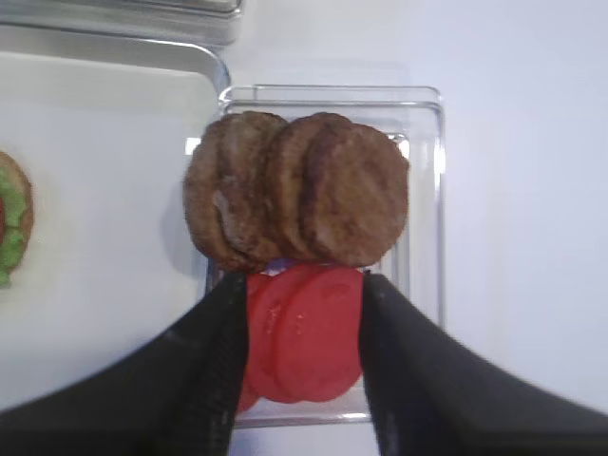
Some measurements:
Give the depth of the point at 387,84 relative to the camera. Reply in plain English.
About 32.6cm from the camera.
How far back from the lens is the point at 60,197? Reply in plain English.
Approximately 30.4cm.
Depth check: which is nearer the camera, the point at 48,88 or the point at 438,361? Reply in plain English.
The point at 438,361 is closest.
